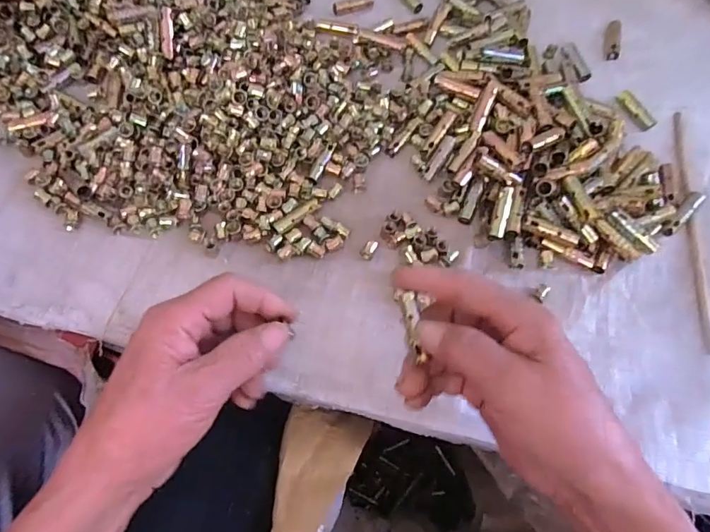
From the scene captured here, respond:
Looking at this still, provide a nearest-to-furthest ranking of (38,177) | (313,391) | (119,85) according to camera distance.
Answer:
1. (313,391)
2. (38,177)
3. (119,85)

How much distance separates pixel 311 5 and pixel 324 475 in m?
0.43

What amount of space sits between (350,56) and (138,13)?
0.19 metres

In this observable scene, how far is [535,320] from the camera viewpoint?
255 mm

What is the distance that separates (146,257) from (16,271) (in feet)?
0.30

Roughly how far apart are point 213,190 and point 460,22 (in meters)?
0.29

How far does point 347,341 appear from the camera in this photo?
1.103 feet

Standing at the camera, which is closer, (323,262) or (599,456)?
(599,456)

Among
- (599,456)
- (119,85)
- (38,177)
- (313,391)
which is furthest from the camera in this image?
(119,85)

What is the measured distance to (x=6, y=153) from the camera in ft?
1.18

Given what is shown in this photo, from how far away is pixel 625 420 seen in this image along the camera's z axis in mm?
322

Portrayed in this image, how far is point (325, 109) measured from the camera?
39.2 cm

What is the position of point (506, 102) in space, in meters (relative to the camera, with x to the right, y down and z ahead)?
(0.124, -0.136, 0.393)

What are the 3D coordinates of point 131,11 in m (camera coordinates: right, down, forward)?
(-0.201, -0.228, 0.402)

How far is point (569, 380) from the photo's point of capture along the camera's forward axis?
0.784ft

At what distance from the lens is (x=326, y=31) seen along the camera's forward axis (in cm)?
43.9

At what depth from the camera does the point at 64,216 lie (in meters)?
0.34

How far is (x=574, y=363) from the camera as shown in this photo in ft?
0.81

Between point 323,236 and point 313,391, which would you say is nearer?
point 313,391

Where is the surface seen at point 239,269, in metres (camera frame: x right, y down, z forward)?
(-0.089, 0.002, 0.351)

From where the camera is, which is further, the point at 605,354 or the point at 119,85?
the point at 119,85

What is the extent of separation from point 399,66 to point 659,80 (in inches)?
9.26

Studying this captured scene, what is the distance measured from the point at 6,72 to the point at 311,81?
0.877 ft
